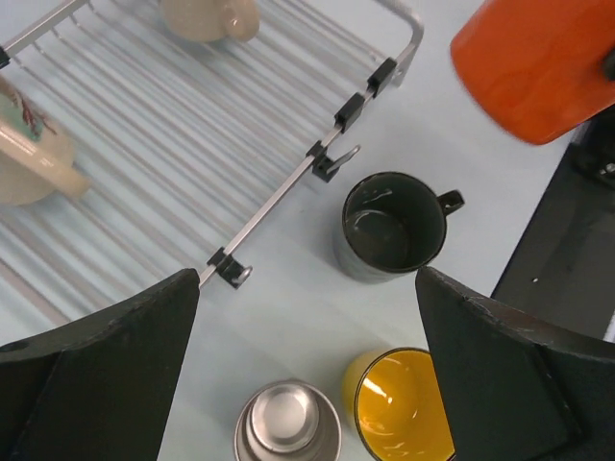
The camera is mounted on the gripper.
Question: To be placed on the tall beige mug at pixel (36, 153), does the orange mug at pixel (534, 61) have to go down or up in the frame?
Answer: Down

Question: Give the sideways direction in the photo in which the cup at pixel (391, 232) must be moved to align with the gripper.
Answer: Left

Question: From the orange mug at pixel (534, 61), which vertical direction in the image leads to the cup at pixel (391, 232)? Say up or down.
Answer: Down

Question: In the picture, would the tall beige mug at pixel (36, 153) be moved right or left to get to the orange mug at pixel (534, 61)?
Answer: Right

Question: Is the cup at pixel (391, 232) a place that the orange mug at pixel (534, 61) reaches by moving closer to the camera or farther from the camera?
Answer: Farther

Question: Which way does the tall beige mug at pixel (36, 153) need to move relative to the camera to reach the orange mug at pixel (534, 61), farther or closer?
Answer: Closer

